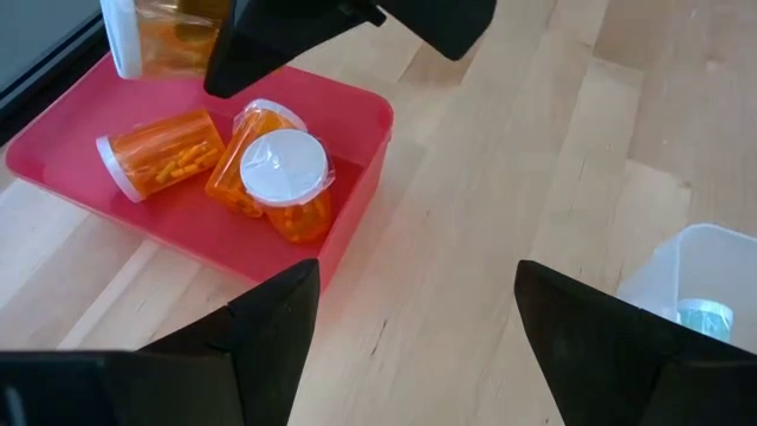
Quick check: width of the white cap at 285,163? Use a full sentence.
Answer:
The span of the white cap at 285,163 from edge to edge is 1.8 in.
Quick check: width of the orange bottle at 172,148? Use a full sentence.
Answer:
The span of the orange bottle at 172,148 from edge to edge is 1.5 in.
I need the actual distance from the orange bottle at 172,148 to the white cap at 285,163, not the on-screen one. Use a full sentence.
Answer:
The orange bottle at 172,148 and the white cap at 285,163 are 3.8 in apart.
